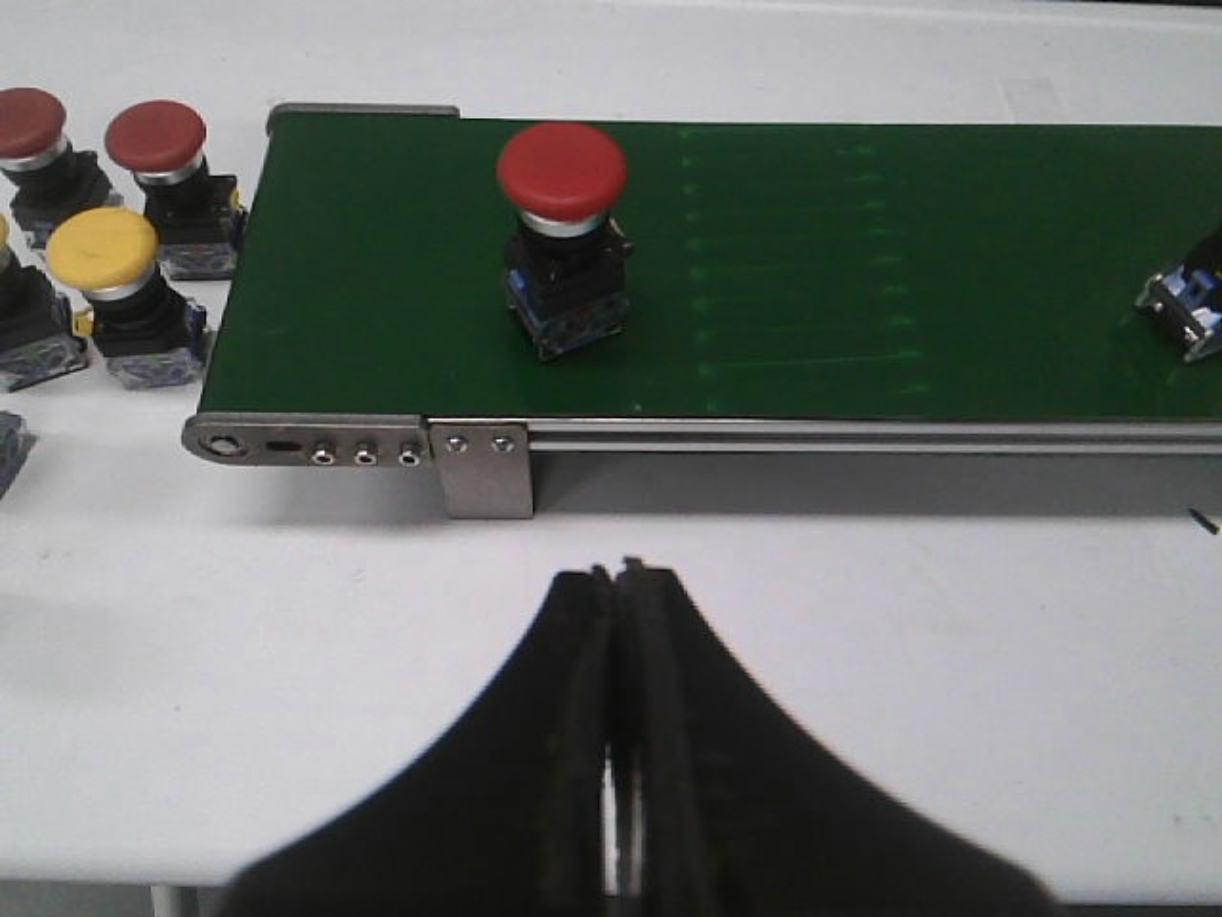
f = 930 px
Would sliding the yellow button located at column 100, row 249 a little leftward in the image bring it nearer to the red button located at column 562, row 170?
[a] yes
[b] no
b
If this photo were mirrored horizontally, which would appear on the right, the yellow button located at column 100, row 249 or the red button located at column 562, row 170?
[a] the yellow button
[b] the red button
a
